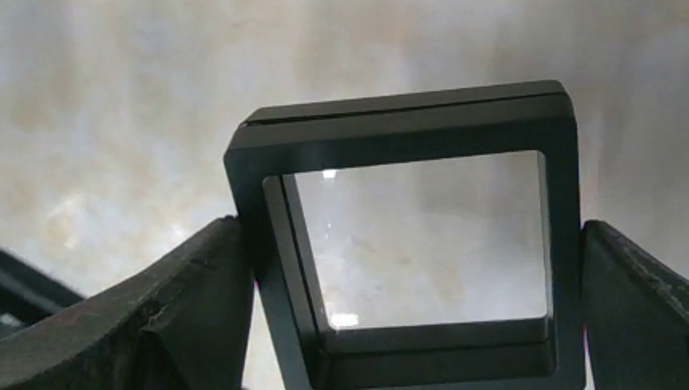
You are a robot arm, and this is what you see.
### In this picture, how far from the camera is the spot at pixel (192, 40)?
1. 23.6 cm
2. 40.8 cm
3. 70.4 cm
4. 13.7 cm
1

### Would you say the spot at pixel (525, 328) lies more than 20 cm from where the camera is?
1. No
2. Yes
1

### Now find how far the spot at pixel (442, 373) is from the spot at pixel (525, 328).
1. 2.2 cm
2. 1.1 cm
1

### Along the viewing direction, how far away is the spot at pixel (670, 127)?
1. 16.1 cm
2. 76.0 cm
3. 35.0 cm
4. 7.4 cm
1

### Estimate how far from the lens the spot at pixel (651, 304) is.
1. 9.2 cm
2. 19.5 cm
1

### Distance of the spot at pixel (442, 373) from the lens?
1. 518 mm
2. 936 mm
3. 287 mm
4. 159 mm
4

